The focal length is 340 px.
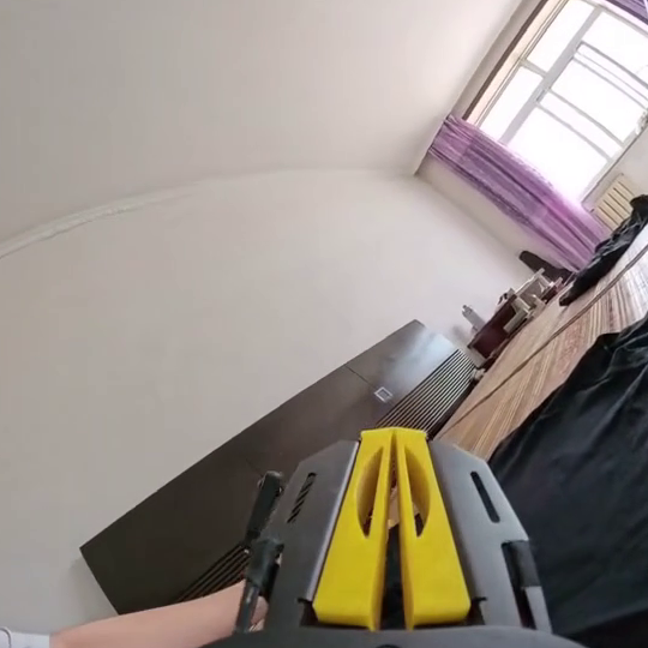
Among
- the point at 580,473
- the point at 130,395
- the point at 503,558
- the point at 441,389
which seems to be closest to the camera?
the point at 503,558

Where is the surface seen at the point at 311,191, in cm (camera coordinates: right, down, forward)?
(-15.5, -133.0, 333.5)

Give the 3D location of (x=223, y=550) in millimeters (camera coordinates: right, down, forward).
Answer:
(-440, 866, 1131)

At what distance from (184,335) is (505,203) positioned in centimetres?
408.8

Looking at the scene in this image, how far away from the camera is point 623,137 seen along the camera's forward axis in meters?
2.707

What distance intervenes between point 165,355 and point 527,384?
167.4cm

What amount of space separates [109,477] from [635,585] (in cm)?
166.4

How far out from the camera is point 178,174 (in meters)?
2.554

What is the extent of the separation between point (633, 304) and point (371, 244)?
275.1 cm

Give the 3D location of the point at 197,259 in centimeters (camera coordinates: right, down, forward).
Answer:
(-85.2, -44.6, 223.3)

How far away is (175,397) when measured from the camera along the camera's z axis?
1567 mm

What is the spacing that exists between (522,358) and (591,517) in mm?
864

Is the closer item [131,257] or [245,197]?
[131,257]

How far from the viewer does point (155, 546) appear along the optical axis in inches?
43.01

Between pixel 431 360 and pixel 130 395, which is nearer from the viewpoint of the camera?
pixel 130 395

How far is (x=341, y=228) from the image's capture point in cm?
304.1

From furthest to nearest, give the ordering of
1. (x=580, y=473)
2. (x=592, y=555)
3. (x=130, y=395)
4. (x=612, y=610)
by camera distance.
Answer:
(x=130, y=395) > (x=580, y=473) > (x=592, y=555) > (x=612, y=610)

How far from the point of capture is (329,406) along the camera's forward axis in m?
1.750

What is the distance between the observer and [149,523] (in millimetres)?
1153

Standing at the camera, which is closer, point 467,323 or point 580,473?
point 580,473

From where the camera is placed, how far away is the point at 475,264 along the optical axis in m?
3.463

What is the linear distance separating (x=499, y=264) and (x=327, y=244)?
225.2cm

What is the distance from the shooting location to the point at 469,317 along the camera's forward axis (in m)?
2.586
